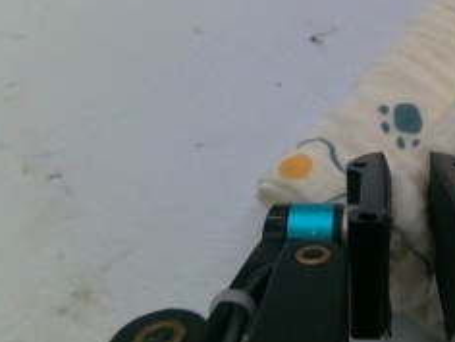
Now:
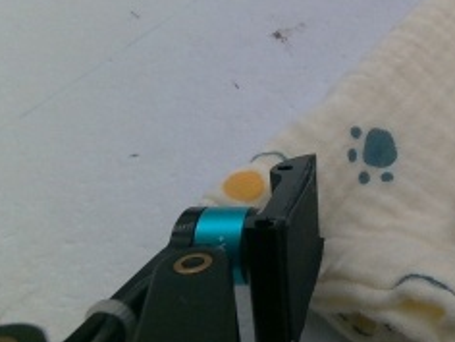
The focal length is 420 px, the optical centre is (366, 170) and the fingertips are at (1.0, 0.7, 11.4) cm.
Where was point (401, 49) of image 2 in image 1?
[413, 40]
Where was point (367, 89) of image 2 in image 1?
[387, 76]
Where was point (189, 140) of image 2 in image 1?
[243, 131]
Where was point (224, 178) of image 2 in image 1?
[278, 163]
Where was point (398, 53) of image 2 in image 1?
[410, 44]
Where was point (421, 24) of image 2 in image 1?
[428, 17]
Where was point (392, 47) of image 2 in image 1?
[404, 40]
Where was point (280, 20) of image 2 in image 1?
[316, 26]
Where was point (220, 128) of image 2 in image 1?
[267, 120]
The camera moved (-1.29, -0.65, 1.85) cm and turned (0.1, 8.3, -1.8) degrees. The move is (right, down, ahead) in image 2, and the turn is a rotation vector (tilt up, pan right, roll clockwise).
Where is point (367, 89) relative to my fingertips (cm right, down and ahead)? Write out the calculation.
In image 1: (387, 76)
Lens distortion: small
Without the rotation = (387, 76) rotated by (-0.1, -8.3, 1.8) degrees = (329, 76)
Disparity in x = 329 − 367 = -38 px
Pixels from centre = 329 − 366 = -37 px
Depth = (focal length × move right − pixels from centre × move ahead) ÷ disparity = (420 × (-1.29) − (-37) × 1.85) ÷ (-38) = (-541.8 − (-68.45)) ÷ (-38) = -473.35 ÷ (-38) = 12.5 cm
Right of the camera = (x − centre x) × depth ÷ focal length = (367 − 366) × 12.5 ÷ 420 = 0.0 cm
Down from the camera = (y − centre y) × depth ÷ focal length = (89 − 170) × 12.5 ÷ 420 = -2.4 cm
Offset = (right, down, depth) − fingertips = (0.0, -2.4, 12.5) − (1.0, 0.7, 11.4) = (-1.0, -3.1, 1.1) cm
Between the fingers? no
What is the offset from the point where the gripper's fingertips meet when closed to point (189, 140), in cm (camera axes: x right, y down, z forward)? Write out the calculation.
In image 1: (243, 131)
Lens distortion: small
Without the rotation = (243, 131) rotated by (-0.1, -8.3, 1.8) degrees = (175, 125)
Disparity in y = 125 − 140 = -15 px
Pixels from centre = 125 − 170 = -45 px
Depth = (focal length × move down − pixels from centre × move ahead) ÷ disparity = (420 × (-0.65) − (-45) × 1.85) ÷ (-15) = (-273 − (-83.25)) ÷ (-15) = -189.75 ÷ (-15) = 12.7 cm
Right of the camera = (x − centre x) × depth ÷ focal length = (189 − 366) × 12.7 ÷ 420 = -5.4 cm
Down from the camera = (y − centre y) × depth ÷ focal length = (140 − 170) × 12.7 ÷ 420 = -0.9 cm
Offset = (right, down, depth) − fingertips = (-5.4, -0.9, 12.7) − (1.0, 0.7, 11.4) = (-6.4, -1.6, 1.3) cm
Between the fingers? no
